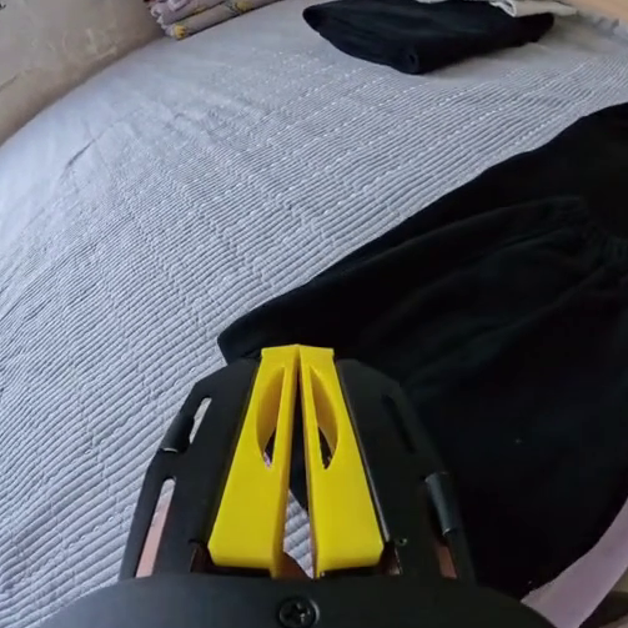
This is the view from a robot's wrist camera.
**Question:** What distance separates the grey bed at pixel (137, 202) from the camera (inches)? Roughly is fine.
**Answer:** ~21in

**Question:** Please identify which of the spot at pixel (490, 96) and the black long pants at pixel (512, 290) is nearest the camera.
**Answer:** the black long pants at pixel (512, 290)

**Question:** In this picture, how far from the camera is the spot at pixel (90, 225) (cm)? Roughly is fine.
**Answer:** ~53cm

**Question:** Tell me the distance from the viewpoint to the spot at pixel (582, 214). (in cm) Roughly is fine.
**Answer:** ~29cm

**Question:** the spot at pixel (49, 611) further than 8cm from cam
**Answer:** yes

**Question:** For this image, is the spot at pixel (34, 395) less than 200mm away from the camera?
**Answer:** no

